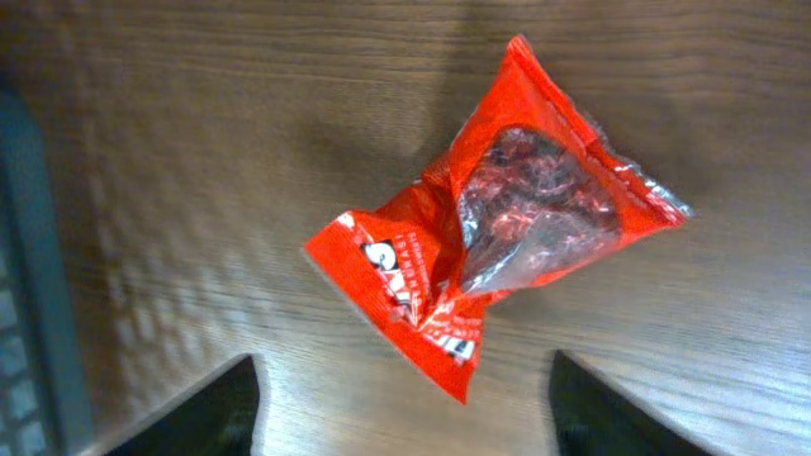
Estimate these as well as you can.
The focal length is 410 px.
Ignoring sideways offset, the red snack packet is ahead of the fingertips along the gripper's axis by 9.7 cm.
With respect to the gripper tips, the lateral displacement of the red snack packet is 0.7 cm left.
